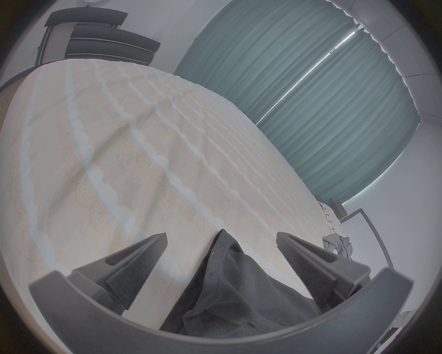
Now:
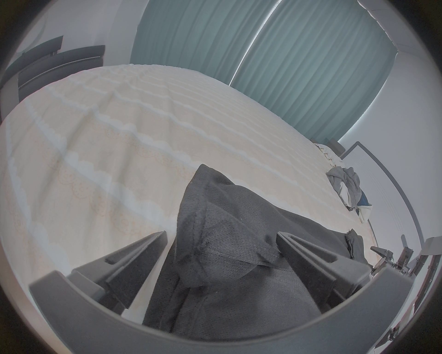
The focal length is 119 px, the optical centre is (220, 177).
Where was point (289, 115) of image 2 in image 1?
[302, 168]
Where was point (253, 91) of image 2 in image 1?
[275, 138]
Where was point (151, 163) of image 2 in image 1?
[175, 212]
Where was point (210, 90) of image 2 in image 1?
[240, 131]
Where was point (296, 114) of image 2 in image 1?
[309, 169]
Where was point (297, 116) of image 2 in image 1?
[309, 171]
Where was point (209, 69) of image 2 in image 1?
[243, 105]
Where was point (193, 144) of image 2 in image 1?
[216, 197]
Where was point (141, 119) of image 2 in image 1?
[174, 153]
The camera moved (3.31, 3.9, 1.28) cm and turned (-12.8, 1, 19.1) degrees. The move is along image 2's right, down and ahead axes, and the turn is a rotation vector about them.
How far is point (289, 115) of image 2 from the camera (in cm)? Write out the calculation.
Match in image 1: (302, 168)
Lens distortion: too large to triangulate
Depth by eye ~ 129.3 cm
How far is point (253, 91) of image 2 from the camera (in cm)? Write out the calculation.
Match in image 1: (275, 138)
Lens distortion: too large to triangulate
Depth by eye ~ 121.2 cm
